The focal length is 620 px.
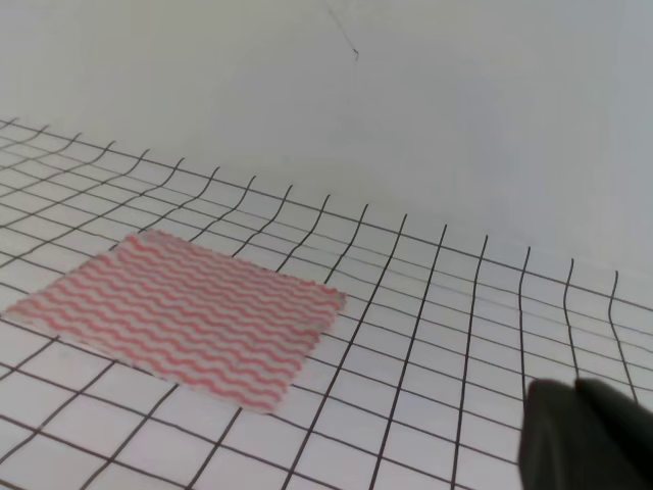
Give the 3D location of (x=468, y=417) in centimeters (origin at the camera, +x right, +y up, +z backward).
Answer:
(11.8, -11.8, -48.0)

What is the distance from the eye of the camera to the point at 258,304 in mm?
550

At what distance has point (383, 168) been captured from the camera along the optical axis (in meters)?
0.742

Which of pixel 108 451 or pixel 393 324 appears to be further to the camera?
pixel 393 324

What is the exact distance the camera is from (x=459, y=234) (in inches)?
29.22

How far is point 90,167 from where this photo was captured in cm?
71.9

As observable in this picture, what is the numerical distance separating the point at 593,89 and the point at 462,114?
13.2cm

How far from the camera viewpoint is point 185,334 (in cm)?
49.6

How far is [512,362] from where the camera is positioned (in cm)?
55.4

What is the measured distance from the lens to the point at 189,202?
69.2cm

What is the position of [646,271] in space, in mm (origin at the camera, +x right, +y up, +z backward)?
(381, -9, -723)

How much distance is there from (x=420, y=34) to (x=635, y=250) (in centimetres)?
34.6

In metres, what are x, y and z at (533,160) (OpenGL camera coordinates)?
(0.242, 0.114, -0.695)

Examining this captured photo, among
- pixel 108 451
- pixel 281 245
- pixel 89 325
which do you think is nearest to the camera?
pixel 108 451

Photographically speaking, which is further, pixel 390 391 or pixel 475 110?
pixel 475 110

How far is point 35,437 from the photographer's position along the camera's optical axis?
0.384 metres

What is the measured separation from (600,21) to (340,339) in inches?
15.84

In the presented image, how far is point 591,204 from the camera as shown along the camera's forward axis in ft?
2.309

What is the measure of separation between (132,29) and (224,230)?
279 mm

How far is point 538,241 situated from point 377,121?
237mm

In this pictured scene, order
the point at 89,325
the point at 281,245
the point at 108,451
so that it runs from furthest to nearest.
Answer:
the point at 281,245, the point at 89,325, the point at 108,451

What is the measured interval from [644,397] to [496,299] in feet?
0.522

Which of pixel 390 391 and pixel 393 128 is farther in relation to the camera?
pixel 393 128
